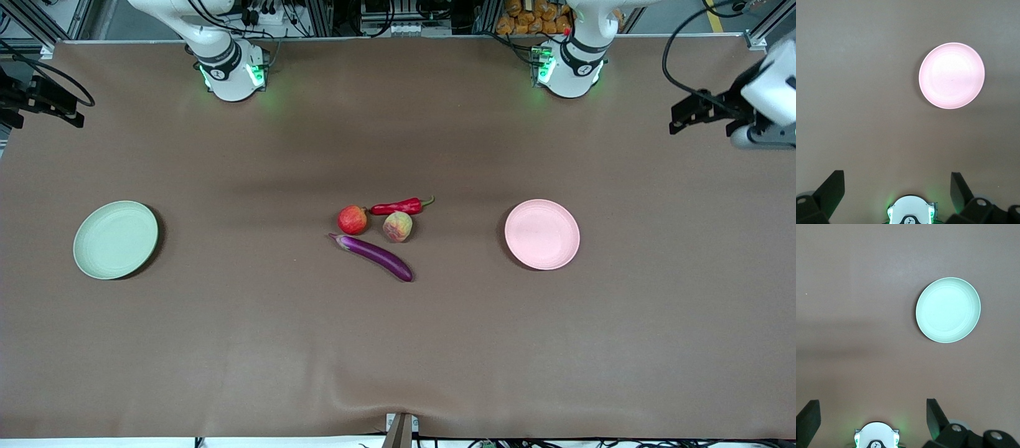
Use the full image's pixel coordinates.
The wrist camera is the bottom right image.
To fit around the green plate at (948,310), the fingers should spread 0.224 meters.
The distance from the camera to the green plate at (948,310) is 0.636 meters.
